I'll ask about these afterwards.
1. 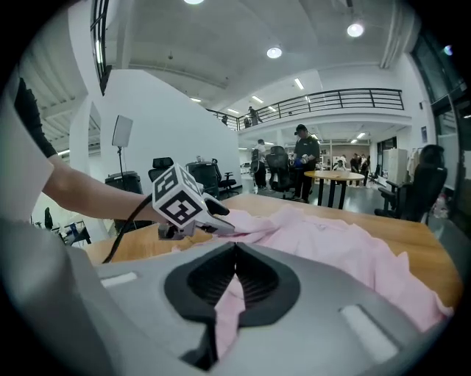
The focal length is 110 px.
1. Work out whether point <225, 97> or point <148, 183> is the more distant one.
Point <225, 97>.
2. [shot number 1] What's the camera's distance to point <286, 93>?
5.18 m.
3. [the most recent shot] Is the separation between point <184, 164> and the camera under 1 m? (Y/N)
N.
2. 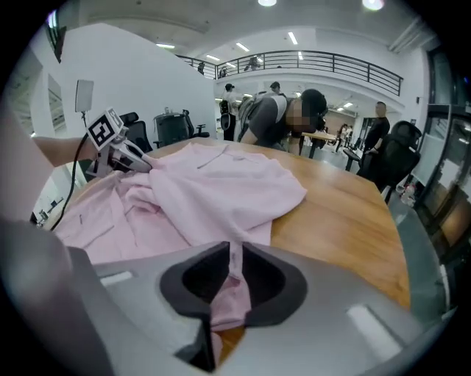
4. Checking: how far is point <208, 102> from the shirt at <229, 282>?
4.25 m.
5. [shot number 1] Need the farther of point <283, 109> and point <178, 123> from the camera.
Point <283, 109>.
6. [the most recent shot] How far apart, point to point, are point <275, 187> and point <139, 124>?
2.26 m.
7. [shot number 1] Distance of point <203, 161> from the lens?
2.35 m.
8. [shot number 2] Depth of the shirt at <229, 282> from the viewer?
0.10 m.
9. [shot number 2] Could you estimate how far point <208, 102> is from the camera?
3.05 m.
